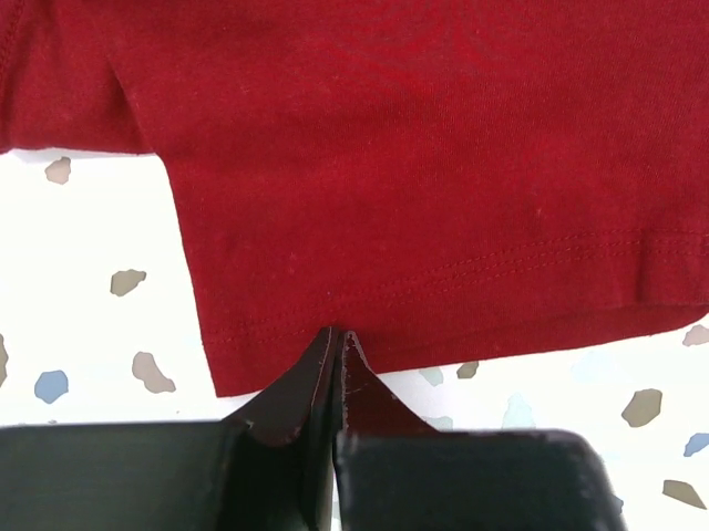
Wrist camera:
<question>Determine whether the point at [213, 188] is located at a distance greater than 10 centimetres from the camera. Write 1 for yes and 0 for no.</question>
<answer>1</answer>
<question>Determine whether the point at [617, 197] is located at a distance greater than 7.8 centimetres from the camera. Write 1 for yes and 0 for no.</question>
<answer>1</answer>
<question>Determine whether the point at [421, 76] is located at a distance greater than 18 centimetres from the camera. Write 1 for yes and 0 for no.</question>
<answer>0</answer>
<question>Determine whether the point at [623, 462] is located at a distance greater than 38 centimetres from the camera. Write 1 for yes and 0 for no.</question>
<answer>0</answer>
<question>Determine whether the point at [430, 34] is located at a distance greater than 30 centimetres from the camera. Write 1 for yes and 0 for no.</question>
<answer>0</answer>
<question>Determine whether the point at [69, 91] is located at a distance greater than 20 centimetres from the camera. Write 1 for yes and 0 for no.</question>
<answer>0</answer>
